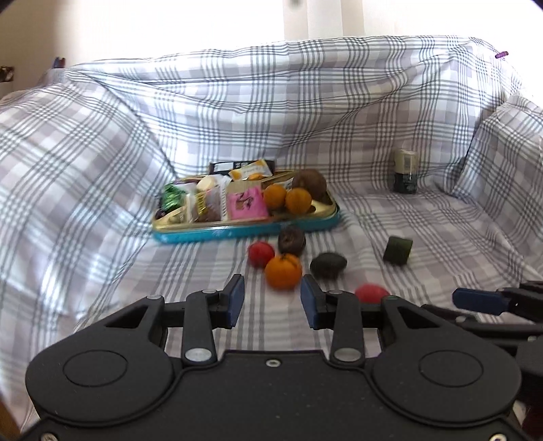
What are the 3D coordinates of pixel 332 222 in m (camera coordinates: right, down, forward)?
(0.088, 0.001, 0.376)

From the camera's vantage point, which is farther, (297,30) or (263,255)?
(297,30)

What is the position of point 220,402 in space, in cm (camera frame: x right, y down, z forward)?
(-1.2, 4.0, 4.4)

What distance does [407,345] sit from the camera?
0.193ft

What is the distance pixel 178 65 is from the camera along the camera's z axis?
40.4cm

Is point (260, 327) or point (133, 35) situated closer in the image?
point (260, 327)

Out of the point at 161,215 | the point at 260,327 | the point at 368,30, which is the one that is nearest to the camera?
the point at 260,327

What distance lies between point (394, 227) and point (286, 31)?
17.51 inches

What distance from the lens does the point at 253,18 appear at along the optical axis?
15.90 inches

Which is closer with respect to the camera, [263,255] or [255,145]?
[263,255]

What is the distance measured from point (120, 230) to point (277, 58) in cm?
41.7

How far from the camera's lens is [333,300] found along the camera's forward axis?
10.2 centimetres

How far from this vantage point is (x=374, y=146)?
498mm

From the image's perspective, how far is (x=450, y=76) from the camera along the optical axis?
377 millimetres

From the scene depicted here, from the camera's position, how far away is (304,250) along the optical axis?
34.1cm

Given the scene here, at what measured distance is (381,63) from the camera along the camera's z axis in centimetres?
43.0

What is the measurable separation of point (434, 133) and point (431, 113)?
0.046m

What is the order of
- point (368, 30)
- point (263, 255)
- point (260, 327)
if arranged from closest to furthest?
point (260, 327) → point (263, 255) → point (368, 30)

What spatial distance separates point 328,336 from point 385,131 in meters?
0.435

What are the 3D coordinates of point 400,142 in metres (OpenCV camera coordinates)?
(0.274, -0.172, 0.481)

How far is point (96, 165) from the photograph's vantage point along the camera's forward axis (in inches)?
13.17

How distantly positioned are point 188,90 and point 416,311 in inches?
21.07

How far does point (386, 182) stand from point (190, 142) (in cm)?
44.2
